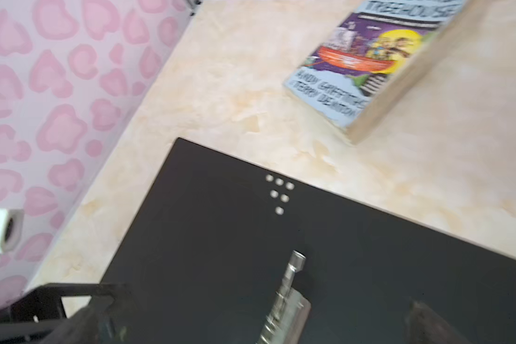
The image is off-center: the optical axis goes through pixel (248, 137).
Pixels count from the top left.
In the camera frame (x right, y down, z forward), what are the coordinates of the colourful paperback book if the origin is placed at the point where the gripper's fingertips meet? Use centimeters. Answer: (13.1, -13.3, 26.7)
